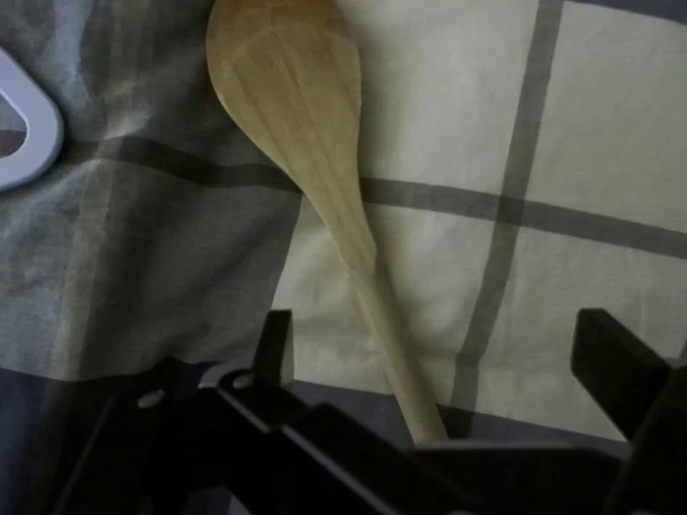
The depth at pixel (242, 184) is 196 mm.
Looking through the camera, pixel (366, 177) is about 194 mm away.
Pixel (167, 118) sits 188 mm from the camera.
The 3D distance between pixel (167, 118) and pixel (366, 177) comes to 74 mm.
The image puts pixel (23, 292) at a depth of 174 mm.
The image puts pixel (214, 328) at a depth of 194 mm.
